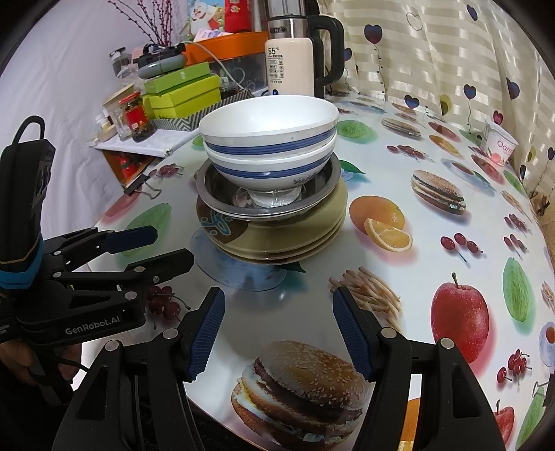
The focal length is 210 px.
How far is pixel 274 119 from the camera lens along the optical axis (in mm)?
184

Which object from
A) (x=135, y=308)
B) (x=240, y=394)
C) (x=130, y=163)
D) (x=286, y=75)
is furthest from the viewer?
(x=130, y=163)

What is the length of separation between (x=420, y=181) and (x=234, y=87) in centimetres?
53.0

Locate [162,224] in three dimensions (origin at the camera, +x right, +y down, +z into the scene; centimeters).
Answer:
(-14.5, -1.4, 24.1)

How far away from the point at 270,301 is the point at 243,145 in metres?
0.121

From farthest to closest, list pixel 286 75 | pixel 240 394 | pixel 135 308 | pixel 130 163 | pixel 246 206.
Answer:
pixel 130 163 > pixel 286 75 > pixel 246 206 > pixel 240 394 > pixel 135 308

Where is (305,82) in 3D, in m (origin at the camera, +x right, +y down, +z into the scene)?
(0.063, -0.345, 0.386)

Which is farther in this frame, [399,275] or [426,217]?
[426,217]

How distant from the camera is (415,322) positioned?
0.466 ft

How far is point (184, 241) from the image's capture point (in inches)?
8.68

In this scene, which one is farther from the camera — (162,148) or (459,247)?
(162,148)

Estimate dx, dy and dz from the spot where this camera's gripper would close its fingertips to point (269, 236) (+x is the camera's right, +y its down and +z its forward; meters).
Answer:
(-0.008, -0.036, 0.044)

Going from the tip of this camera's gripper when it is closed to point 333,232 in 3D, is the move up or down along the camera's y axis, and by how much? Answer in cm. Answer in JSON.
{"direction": "up", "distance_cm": 3.9}

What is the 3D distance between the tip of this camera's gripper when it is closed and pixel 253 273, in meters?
0.064

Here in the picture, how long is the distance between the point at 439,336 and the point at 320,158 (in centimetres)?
18.0

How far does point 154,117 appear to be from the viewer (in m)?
0.469

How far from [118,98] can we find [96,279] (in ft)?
1.983

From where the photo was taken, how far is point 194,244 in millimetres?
216

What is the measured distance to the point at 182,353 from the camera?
6.7cm

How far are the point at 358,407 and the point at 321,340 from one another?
0.209 ft

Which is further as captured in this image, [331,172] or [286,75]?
[286,75]

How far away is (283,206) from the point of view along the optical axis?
14.8cm

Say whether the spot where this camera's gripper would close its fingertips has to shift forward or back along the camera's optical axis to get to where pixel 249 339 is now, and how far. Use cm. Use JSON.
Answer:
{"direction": "forward", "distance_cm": 2.3}

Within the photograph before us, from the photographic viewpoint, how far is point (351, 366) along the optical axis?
13.0 centimetres

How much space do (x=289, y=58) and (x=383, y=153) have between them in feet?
0.962

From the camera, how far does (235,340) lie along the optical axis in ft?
0.500

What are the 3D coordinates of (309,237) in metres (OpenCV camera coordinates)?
(0.026, 0.002, 0.166)
